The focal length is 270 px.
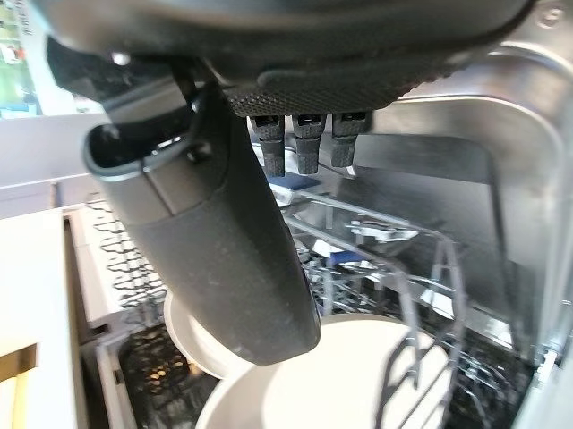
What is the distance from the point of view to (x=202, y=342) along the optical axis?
13.08 inches

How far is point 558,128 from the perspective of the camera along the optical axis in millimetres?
113

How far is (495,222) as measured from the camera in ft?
0.570

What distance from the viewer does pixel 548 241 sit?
165mm

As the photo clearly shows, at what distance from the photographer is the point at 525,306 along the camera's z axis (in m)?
0.234

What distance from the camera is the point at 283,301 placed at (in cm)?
7.4

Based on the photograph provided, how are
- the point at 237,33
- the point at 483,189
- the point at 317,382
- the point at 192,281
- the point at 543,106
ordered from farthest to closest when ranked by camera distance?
the point at 317,382, the point at 483,189, the point at 543,106, the point at 192,281, the point at 237,33

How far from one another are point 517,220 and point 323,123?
13.3 centimetres

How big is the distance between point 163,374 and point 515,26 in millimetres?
600

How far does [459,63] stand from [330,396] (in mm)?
261

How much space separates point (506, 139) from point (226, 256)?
0.141m

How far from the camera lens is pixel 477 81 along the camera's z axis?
0.116 m

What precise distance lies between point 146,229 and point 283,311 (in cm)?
4.2

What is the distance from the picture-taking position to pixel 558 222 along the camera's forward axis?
15.2 cm

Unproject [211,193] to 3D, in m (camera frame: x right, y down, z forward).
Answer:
(-0.014, -0.006, 0.051)

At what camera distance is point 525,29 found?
10.3 cm

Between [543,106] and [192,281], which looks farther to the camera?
[543,106]

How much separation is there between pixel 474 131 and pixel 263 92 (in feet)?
0.385

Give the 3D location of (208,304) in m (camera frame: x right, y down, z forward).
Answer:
(-0.020, 0.020, 0.068)

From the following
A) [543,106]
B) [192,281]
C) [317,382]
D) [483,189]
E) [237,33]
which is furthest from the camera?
[317,382]

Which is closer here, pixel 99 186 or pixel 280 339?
pixel 99 186

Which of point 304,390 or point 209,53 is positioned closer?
point 209,53

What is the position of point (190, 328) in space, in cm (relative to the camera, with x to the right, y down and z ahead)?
(-11.4, 12.4, 32.2)
